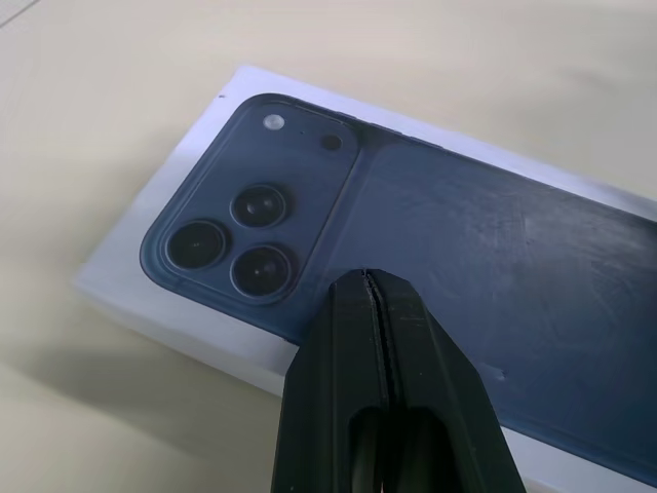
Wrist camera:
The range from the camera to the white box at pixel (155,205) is 10.5 centimetres.
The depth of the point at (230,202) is 10.8 centimetres.
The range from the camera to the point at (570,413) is 9.0 centimetres.
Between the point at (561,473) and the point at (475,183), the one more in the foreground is the point at (561,473).
